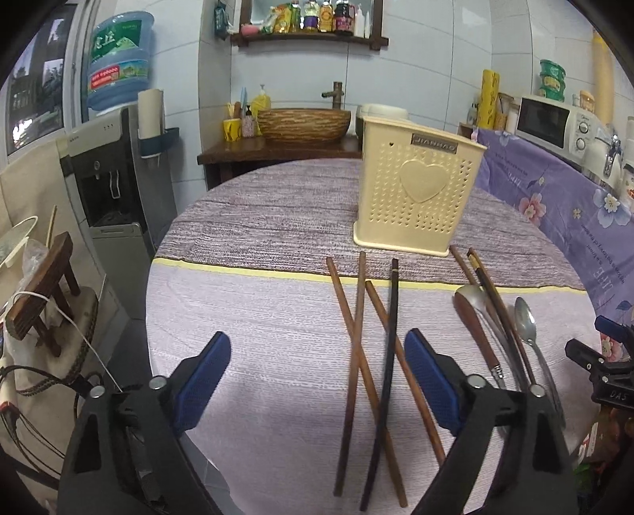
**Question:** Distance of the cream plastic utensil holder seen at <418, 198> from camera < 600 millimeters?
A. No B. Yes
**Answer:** B.

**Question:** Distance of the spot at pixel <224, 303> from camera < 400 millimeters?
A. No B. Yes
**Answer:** B.

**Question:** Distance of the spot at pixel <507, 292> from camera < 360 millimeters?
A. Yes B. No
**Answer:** A.

